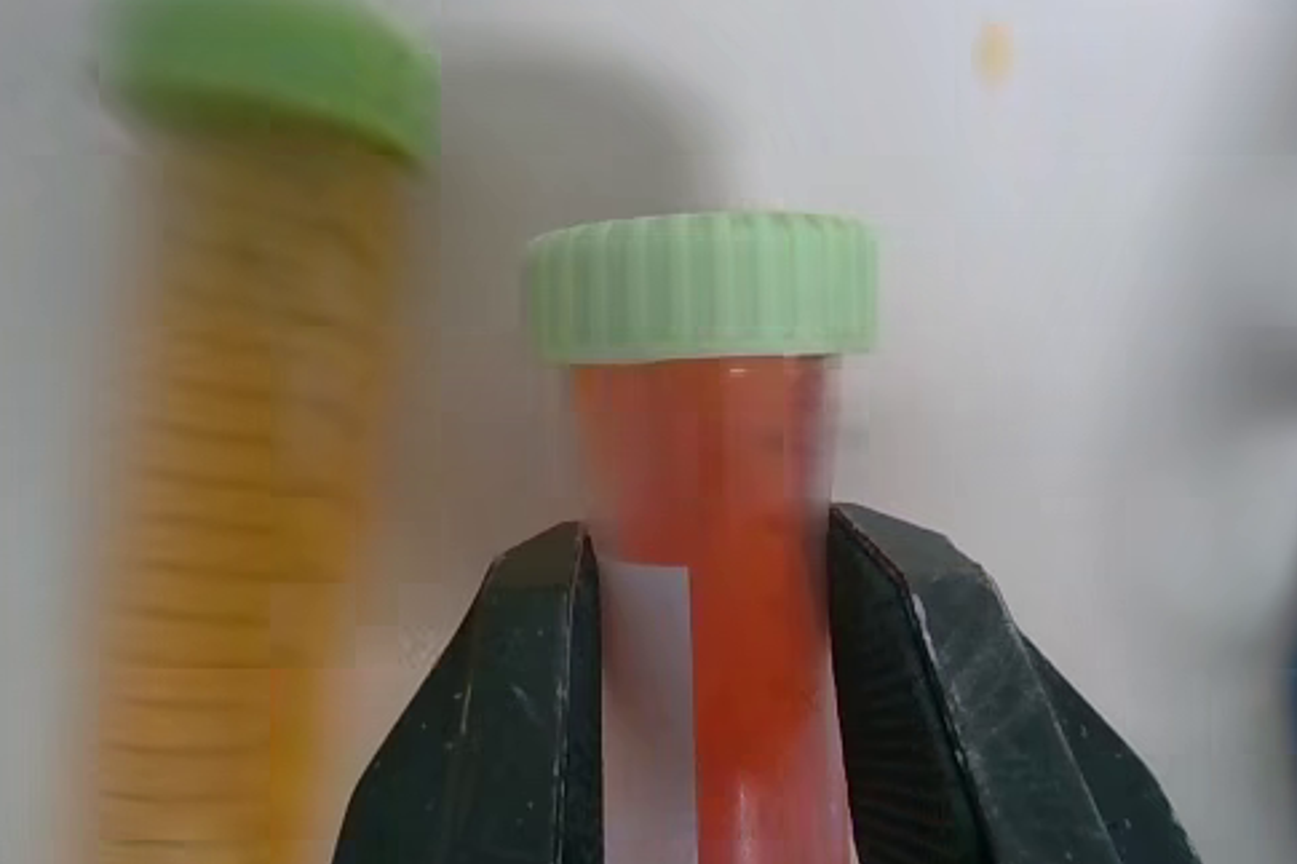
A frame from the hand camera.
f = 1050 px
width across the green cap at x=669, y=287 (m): 0.012
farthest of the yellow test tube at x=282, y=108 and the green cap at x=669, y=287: yellow test tube
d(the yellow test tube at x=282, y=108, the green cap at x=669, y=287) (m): 0.052
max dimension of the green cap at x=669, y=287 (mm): 31
